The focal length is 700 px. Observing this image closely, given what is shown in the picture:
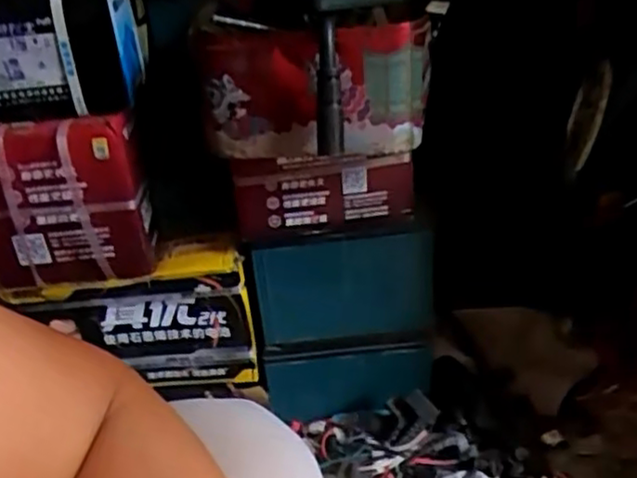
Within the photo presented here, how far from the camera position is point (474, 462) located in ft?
2.892

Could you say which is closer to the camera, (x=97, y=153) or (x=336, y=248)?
(x=97, y=153)

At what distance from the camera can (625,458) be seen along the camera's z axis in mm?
851

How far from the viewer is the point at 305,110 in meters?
0.675

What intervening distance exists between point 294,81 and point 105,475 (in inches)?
18.95

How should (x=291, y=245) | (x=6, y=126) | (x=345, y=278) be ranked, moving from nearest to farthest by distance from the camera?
(x=6, y=126), (x=291, y=245), (x=345, y=278)

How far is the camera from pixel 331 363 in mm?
915

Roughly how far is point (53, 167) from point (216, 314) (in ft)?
0.888

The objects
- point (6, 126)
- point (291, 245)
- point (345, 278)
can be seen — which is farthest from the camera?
point (345, 278)

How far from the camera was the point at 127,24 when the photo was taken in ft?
2.534

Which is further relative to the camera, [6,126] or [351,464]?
[351,464]

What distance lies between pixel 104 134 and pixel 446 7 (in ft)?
1.250

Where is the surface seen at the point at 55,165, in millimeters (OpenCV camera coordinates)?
(-285, -79, 749)

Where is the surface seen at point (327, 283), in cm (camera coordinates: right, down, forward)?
(1.1, 5.7, 91.1)

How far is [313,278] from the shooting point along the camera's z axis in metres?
0.877

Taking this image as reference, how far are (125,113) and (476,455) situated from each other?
59.2 centimetres

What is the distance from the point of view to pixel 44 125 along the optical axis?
0.734 metres

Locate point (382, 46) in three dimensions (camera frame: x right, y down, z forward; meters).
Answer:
(0.058, -0.176, 0.646)

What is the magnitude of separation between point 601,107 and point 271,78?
413 millimetres

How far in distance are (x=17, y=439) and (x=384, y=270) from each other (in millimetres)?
796

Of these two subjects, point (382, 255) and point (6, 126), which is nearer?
point (6, 126)

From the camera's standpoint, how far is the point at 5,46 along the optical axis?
0.712 metres

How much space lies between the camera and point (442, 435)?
2.892ft
